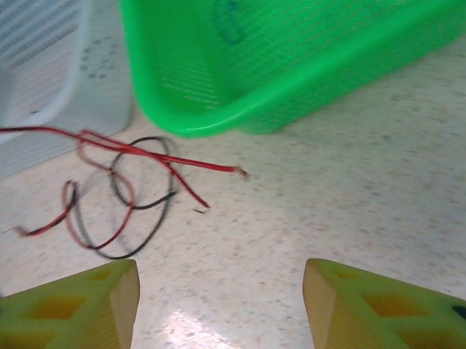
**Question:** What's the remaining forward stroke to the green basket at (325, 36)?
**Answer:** 0.221 m more.

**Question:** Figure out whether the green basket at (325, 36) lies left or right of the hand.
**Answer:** Right, as far as I can tell.

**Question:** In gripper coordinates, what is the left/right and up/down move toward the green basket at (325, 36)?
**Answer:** Move the gripper 0.091 m to the right and 0.046 m up.

